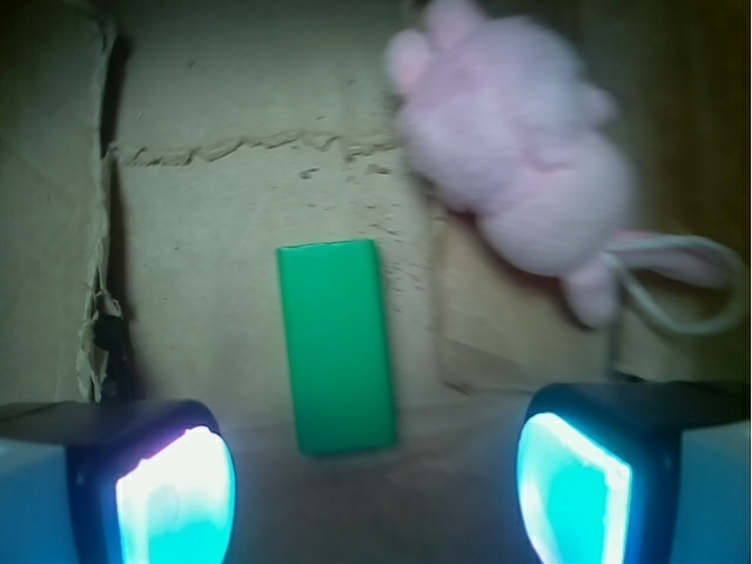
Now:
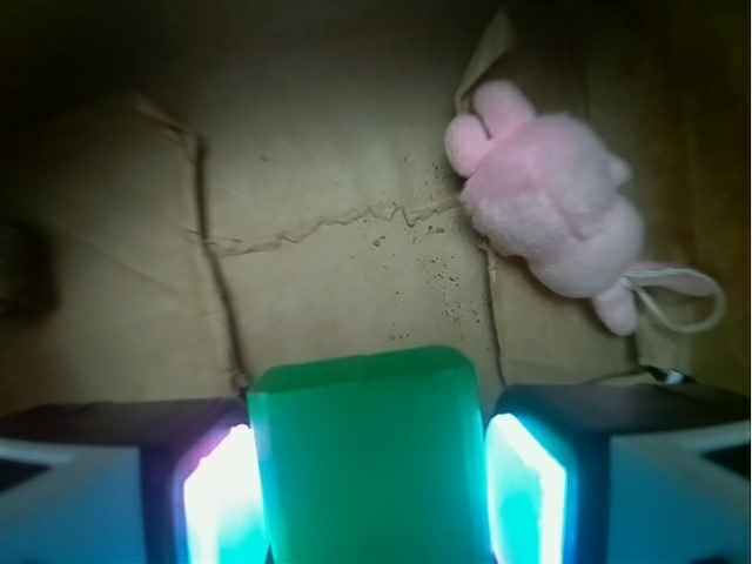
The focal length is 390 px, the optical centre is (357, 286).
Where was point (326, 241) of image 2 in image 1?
[244, 164]
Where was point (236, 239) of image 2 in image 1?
[143, 147]
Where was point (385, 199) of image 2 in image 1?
[321, 125]
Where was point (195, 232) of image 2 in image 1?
[96, 131]
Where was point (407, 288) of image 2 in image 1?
[331, 233]
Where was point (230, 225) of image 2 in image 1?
[141, 132]
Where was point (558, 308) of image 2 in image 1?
[517, 285]
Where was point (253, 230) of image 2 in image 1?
[164, 141]
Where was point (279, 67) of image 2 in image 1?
out of view
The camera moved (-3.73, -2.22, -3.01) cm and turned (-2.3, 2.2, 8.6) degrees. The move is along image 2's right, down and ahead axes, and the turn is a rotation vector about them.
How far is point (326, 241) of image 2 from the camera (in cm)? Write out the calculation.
In image 1: (244, 164)
Lens distortion: small
Without the rotation = (244, 164) rotated by (2.3, -2.2, -8.6) degrees = (207, 165)
Disparity in x = 207 - 326 = -119 px
Pixels from centre = 207 - 357 = -150 px
Depth = (focal length * move right - pixels from centre * move ahead) / disparity = (390 * (-3.73) - (-150) * (-3.01)) / (-119) = (-1454.7 - 451.5) / (-119) = -1906.2 / (-119) = 16.0 cm
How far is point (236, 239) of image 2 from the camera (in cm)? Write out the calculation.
In image 1: (143, 147)
Lens distortion: small
Without the rotation = (143, 147) rotated by (2.3, -2.2, -8.6) degrees = (100, 162)
Disparity in x = 100 - 236 = -136 px
Pixels from centre = 100 - 357 = -257 px
Depth = (focal length * move right - pixels from centre * move ahead) / disparity = (390 * (-3.73) - (-257) * (-3.01)) / (-136) = (-1454.7 - 773.57) / (-136) = -2228.27 / (-136) = 16.4 cm
